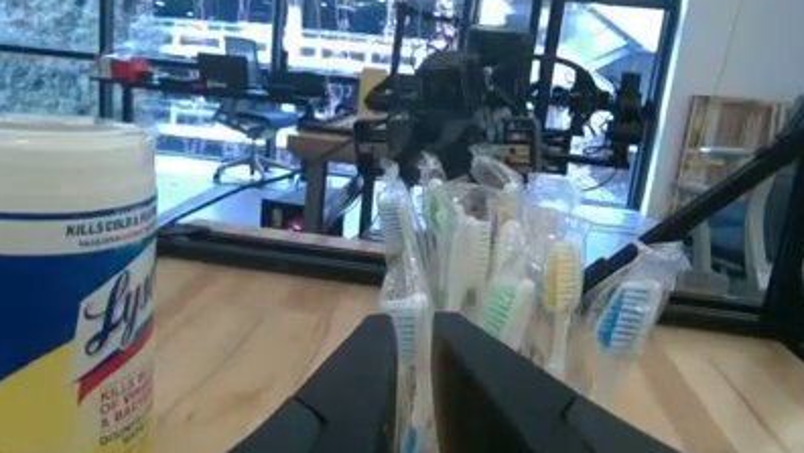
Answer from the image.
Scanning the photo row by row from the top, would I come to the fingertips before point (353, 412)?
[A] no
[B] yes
[B]
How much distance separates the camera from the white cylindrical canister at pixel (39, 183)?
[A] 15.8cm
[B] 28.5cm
[B]
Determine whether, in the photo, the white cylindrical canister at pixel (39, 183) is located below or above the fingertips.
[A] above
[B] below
[A]
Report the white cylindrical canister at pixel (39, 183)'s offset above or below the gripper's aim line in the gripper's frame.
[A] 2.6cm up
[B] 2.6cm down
[B]
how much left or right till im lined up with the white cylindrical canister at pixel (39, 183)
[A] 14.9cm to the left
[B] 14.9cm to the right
[A]
